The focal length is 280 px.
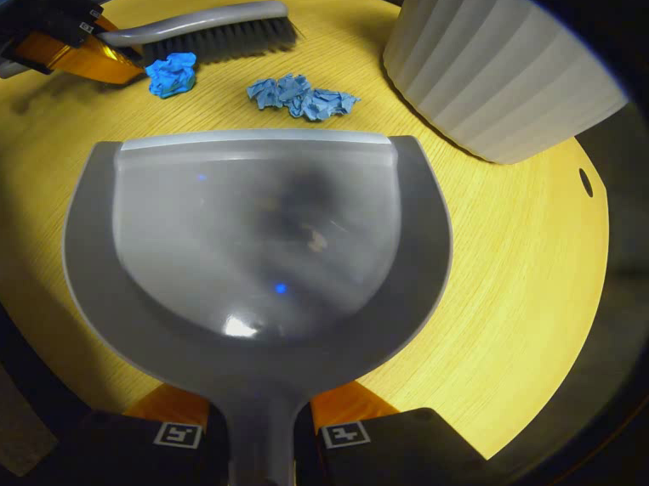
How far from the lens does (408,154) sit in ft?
0.541

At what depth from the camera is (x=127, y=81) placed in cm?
14.4

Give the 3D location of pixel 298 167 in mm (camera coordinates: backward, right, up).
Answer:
(-160, -14, 52)

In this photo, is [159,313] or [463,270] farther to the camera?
[463,270]

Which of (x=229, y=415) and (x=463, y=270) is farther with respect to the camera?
(x=463, y=270)

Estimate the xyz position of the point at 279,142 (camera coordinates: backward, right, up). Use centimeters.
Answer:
(-15.4, -2.5, 7.0)

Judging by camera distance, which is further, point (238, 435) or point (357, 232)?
point (357, 232)

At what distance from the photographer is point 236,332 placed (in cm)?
13.1

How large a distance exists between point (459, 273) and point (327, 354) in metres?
0.121

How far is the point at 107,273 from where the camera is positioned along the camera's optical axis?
4.20 inches

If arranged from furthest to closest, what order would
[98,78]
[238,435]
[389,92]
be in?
[389,92] > [98,78] > [238,435]

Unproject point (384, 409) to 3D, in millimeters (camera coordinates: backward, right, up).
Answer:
(-84, 27, -70)

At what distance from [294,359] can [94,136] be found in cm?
22.8

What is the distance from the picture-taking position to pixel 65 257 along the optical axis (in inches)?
3.19

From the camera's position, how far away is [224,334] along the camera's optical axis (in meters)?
0.129

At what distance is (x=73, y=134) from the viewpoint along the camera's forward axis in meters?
0.134

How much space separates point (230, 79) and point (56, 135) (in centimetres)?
16.8

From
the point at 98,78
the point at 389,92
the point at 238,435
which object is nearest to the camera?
the point at 238,435

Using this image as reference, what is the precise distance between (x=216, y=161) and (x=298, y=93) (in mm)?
83

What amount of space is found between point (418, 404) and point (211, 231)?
0.647ft

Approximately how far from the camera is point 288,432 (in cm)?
7.2

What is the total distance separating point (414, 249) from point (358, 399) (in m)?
0.093

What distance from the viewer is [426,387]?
162 millimetres
